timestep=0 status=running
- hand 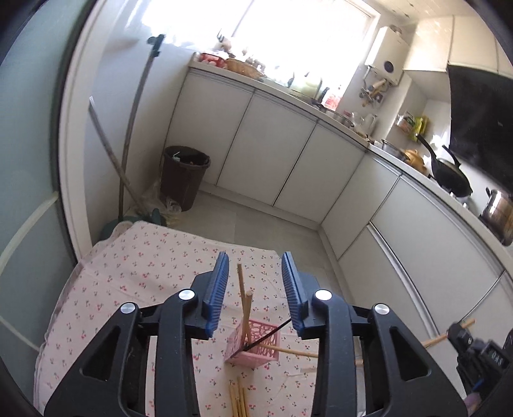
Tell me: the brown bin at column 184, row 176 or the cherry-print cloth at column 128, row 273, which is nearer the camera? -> The cherry-print cloth
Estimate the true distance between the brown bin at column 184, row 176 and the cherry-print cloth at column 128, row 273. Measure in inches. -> 24.1 inches
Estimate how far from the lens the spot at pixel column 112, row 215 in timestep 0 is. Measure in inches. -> 27.1 inches
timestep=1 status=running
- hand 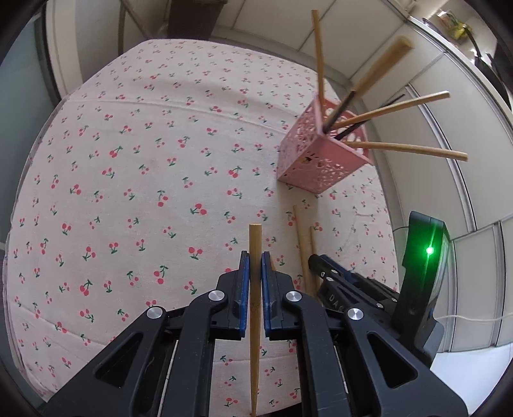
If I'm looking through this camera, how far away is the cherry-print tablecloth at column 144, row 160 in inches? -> 7.7 inches
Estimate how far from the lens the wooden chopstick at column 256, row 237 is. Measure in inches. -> 5.0 inches
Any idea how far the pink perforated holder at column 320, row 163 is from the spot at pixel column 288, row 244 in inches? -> 3.9 inches
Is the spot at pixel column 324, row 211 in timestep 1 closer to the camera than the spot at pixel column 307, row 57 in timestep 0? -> Yes
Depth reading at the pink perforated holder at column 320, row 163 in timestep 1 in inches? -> 8.0 inches
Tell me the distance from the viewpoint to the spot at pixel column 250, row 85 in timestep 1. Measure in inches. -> 11.5 inches
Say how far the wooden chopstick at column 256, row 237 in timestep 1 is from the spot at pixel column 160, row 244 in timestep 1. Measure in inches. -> 4.2 inches
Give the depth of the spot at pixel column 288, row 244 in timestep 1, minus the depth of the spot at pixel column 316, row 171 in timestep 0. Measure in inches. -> -38.5 inches
